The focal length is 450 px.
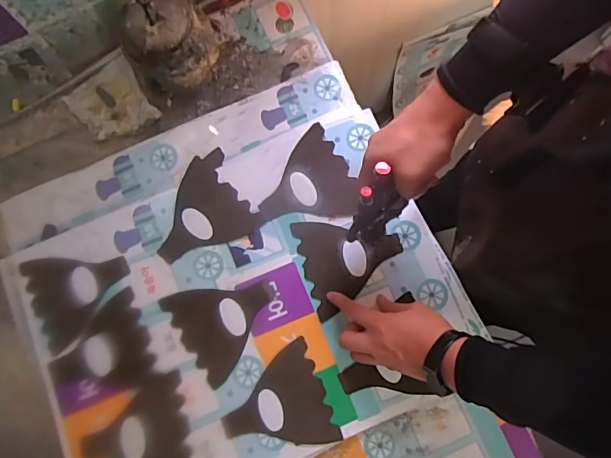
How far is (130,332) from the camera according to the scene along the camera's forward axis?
57.0 centimetres

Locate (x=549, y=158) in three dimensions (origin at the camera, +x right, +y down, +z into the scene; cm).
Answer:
(22.1, -6.3, 40.9)

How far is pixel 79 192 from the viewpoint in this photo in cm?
62.7

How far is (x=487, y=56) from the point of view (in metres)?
0.381

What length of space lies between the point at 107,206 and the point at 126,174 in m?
0.051

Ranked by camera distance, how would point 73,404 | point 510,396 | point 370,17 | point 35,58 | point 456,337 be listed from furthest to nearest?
1. point 370,17
2. point 35,58
3. point 73,404
4. point 456,337
5. point 510,396

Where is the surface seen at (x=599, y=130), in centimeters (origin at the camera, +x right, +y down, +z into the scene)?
(25.3, -8.5, 38.9)

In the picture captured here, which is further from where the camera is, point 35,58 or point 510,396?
point 35,58

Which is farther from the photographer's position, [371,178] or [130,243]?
[130,243]

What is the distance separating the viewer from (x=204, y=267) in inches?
23.10

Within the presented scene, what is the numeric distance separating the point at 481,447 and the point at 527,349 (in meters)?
0.206

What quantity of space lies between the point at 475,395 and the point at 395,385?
13.6 cm

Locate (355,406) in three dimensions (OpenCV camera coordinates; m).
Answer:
(0.062, 0.221, 0.561)

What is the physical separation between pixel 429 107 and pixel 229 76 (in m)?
0.341

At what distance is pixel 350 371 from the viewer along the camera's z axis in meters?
0.568

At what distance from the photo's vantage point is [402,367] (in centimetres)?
50.9

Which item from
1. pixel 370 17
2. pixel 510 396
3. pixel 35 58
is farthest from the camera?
pixel 370 17

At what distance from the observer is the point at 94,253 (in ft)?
1.922

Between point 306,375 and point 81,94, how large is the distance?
501mm

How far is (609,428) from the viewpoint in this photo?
1.190 feet

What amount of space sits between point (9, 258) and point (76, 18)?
1.079 ft

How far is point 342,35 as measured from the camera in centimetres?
105.2

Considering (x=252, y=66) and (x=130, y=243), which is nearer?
(x=130, y=243)
